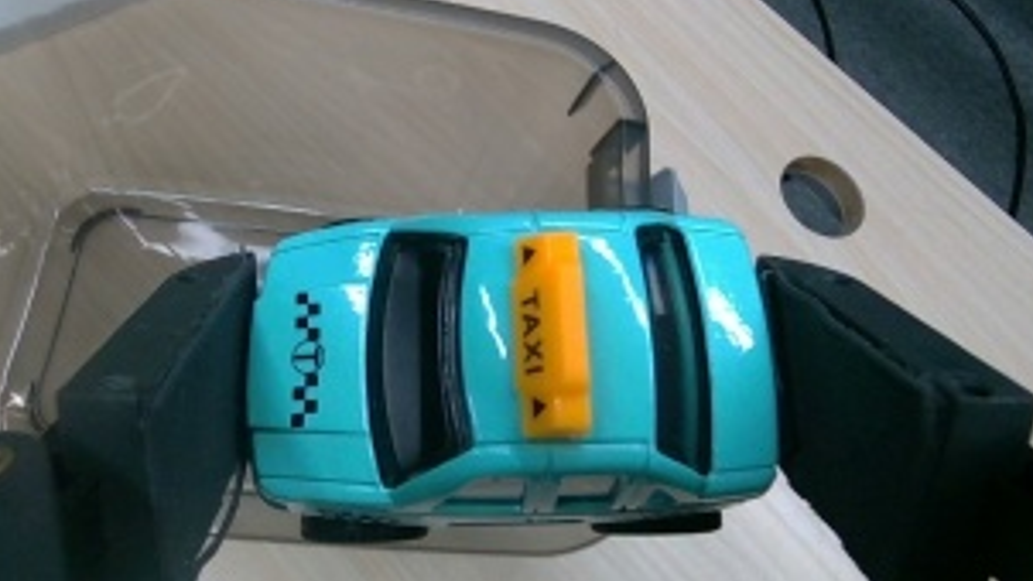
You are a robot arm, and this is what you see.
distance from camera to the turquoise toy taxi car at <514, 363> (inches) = 3.0
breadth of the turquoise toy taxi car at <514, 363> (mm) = 33
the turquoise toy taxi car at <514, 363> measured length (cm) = 5.7
